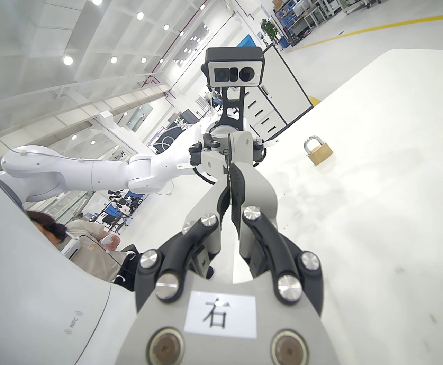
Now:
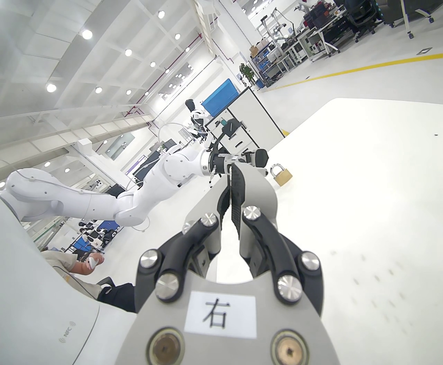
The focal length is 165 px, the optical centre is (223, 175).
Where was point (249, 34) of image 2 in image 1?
out of view
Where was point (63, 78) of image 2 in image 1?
[79, 49]
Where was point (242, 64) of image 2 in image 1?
[264, 20]
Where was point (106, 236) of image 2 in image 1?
[133, 203]
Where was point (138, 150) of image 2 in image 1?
[157, 121]
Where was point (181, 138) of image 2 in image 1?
[198, 108]
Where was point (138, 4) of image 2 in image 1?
out of view
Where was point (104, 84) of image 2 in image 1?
[119, 53]
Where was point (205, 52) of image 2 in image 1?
[222, 8]
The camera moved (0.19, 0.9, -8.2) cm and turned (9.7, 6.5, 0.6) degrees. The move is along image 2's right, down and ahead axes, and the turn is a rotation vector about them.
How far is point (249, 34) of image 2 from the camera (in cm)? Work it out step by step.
In image 1: out of view, so can't triangulate
Estimated depth ≈ 523.1 cm
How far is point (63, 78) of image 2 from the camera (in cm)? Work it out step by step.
In image 1: (79, 49)
Lens distortion: too large to triangulate
Estimated depth ≈ 314.2 cm
